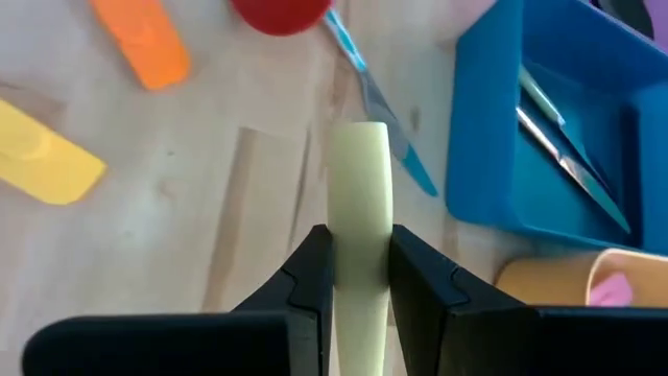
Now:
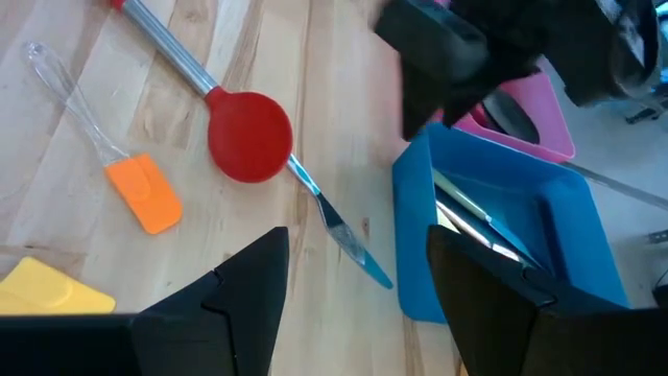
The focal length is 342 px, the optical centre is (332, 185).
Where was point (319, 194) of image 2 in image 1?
[364, 71]
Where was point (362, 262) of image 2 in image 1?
[405, 160]
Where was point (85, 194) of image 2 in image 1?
[62, 26]
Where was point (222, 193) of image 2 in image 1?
[242, 51]
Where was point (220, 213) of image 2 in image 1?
[238, 76]
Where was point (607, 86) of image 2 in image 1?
moved
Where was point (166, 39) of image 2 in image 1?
out of view
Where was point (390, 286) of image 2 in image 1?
[435, 194]
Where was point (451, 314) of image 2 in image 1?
on the gripper
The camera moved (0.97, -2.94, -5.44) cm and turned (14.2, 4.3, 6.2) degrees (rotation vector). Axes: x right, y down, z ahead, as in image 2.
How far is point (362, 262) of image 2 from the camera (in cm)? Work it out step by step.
Match in image 1: (405, 160)
Lens distortion: small
Corrected for the turn = (405, 160) rotated by (-14.2, -4.3, -6.2) degrees = (381, 239)
Disparity in y = 239 - 262 = -23 px
Pixels from centre = 239 - 185 = 54 px
Depth = (focal length * move down - pixels from centre * move ahead) / disparity = (342 * (-2.94) - 54 * (-5.44)) / (-23) = (-1005.48 - (-293.76)) / (-23) = -711.72 / (-23) = 30.9 cm
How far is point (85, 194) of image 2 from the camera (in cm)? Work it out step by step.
Match in image 1: (62, 26)
Lens distortion: small
Corrected for the turn = (62, 26) rotated by (-14.2, -4.3, -6.2) degrees = (28, 144)
Disparity in x = 28 - 85 = -57 px
Pixels from centre = 28 - 332 = -304 px
Depth = (focal length * move right - pixels from centre * move ahead) / disparity = (342 * 0.97 - (-304) * (-5.44)) / (-57) = (331.74 - 1653.76) / (-57) = -1322.02 / (-57) = 23.2 cm
